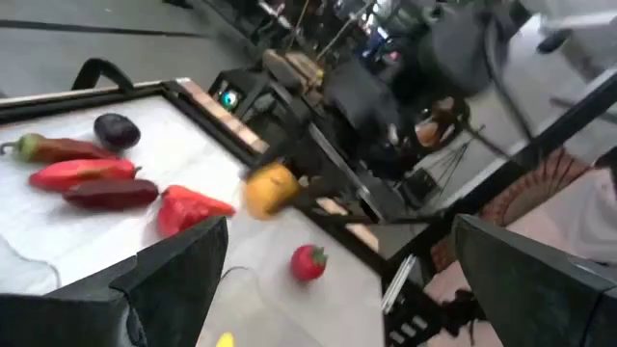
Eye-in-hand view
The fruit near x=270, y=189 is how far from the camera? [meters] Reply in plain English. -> 0.29 m or so.
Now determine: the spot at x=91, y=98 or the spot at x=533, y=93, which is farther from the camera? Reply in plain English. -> It's the spot at x=533, y=93.
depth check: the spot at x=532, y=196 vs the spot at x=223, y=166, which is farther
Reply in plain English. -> Looks like the spot at x=532, y=196.
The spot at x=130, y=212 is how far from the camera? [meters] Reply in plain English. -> Estimated at 0.46 m.
